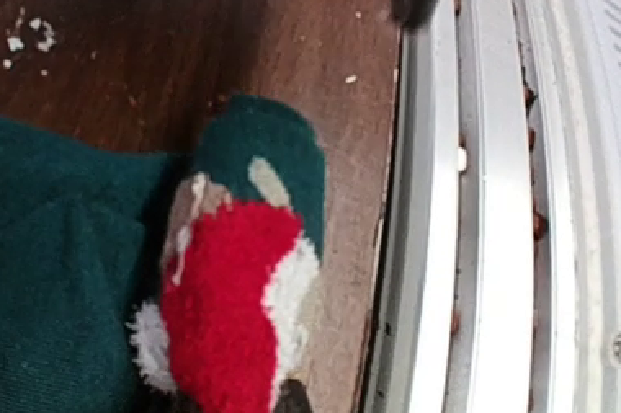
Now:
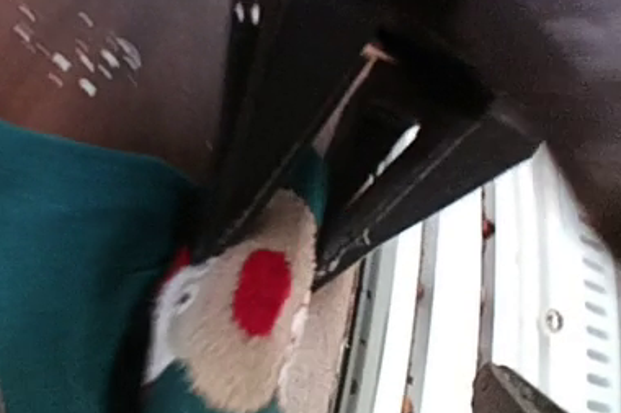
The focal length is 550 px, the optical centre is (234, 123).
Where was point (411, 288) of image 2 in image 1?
[443, 330]
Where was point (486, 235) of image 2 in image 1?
[539, 240]
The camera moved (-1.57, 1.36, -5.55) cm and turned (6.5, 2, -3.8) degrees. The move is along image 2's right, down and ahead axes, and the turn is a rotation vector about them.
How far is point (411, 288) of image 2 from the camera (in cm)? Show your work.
Same point in image 1: (443, 330)
Lens distortion: too large to triangulate
Depth ≈ 17.7 cm
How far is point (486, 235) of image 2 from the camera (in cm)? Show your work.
Same point in image 1: (539, 240)
Lens distortion: too large to triangulate
Depth ≈ 20.0 cm
